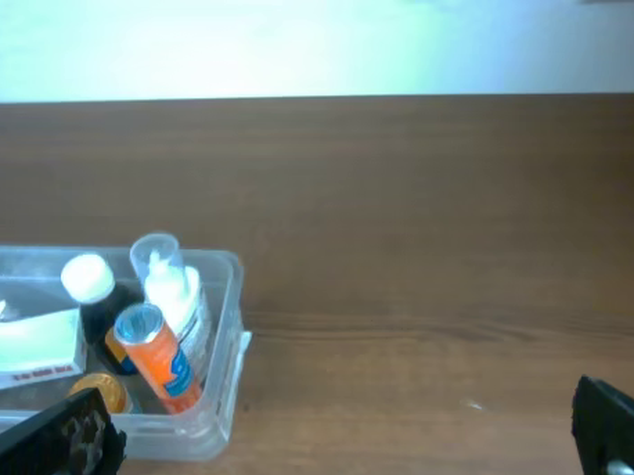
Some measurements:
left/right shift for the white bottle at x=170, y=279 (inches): 4 to the left
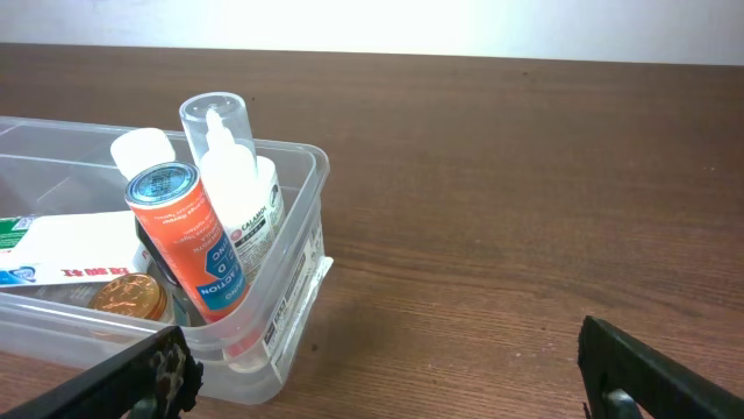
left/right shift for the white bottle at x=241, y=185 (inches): 3 to the left
